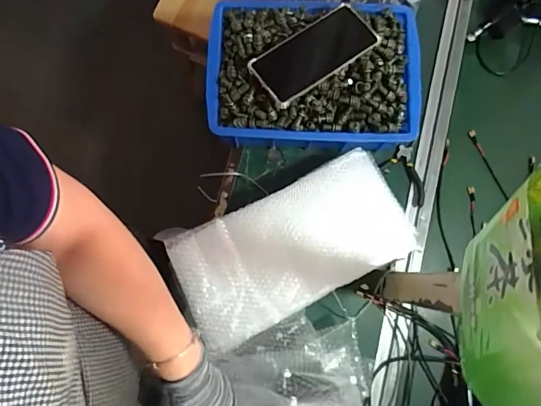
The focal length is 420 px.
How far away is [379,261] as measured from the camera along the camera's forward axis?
55.0cm

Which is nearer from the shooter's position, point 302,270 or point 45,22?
point 302,270

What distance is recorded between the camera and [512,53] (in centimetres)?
70.9

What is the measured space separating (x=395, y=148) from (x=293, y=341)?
33.1cm

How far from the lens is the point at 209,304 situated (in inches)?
20.98

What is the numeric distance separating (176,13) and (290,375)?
0.799 metres

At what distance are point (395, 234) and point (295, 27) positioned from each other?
0.315 metres

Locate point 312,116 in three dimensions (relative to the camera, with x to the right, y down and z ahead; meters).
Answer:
(0.058, -0.120, 0.581)

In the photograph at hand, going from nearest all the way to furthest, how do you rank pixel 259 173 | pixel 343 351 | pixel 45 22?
pixel 343 351 → pixel 259 173 → pixel 45 22

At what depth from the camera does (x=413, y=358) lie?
606 mm

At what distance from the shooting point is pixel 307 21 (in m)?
0.599

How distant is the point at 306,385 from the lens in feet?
1.633

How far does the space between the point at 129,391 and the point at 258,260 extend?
221mm

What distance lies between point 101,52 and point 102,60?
0.103 ft

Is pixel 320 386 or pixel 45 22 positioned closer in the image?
pixel 320 386

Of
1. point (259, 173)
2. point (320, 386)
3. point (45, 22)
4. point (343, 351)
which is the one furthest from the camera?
point (45, 22)

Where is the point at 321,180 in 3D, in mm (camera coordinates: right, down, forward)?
(70, -31, 578)

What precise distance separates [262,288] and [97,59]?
151.1 centimetres

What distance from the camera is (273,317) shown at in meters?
0.538

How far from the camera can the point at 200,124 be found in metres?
1.772

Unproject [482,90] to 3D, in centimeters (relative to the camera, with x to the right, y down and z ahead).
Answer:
(34.4, -18.2, 68.5)

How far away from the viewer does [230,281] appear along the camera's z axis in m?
0.546

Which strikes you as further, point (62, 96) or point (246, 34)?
point (62, 96)
